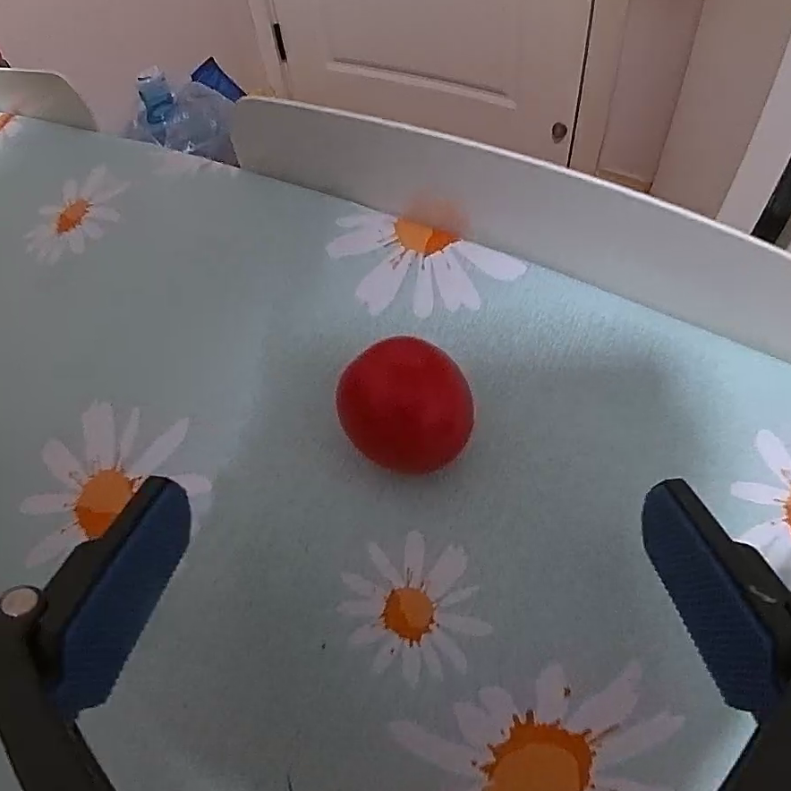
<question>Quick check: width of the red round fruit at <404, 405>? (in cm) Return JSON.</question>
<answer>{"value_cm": 3.3}</answer>
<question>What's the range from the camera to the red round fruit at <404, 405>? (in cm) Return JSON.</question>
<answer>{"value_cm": 12.0}</answer>
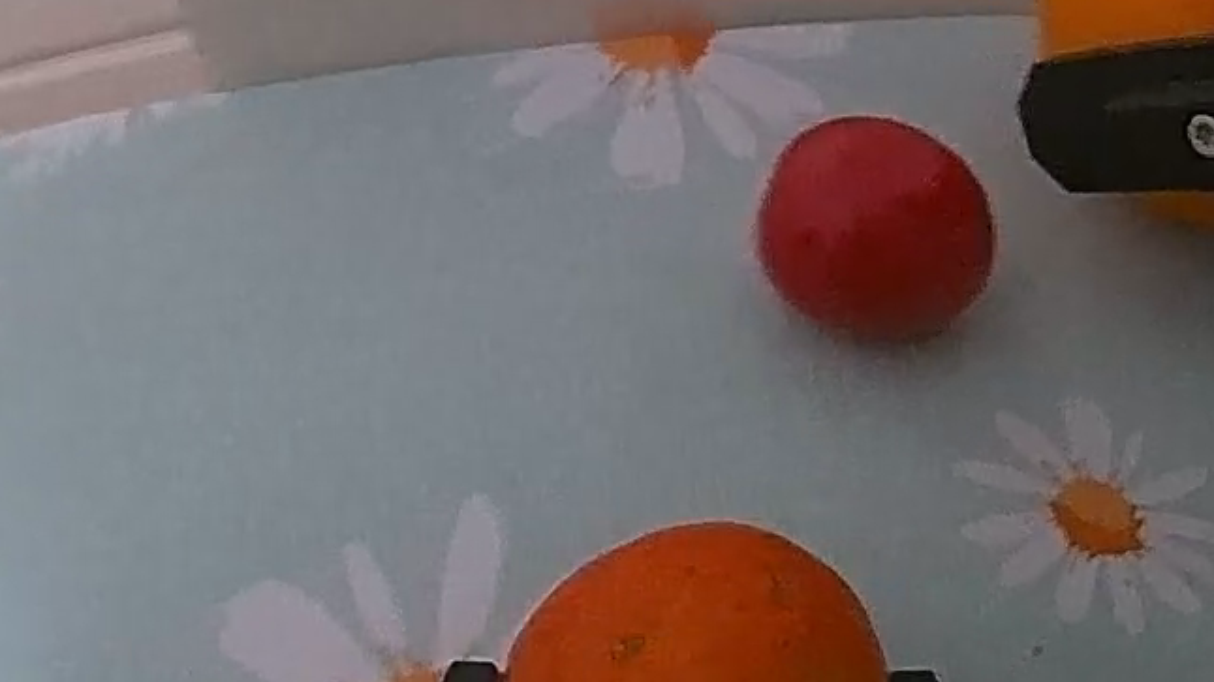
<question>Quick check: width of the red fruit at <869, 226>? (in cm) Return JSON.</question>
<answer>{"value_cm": 3.3}</answer>
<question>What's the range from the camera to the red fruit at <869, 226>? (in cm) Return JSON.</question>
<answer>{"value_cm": 14.8}</answer>
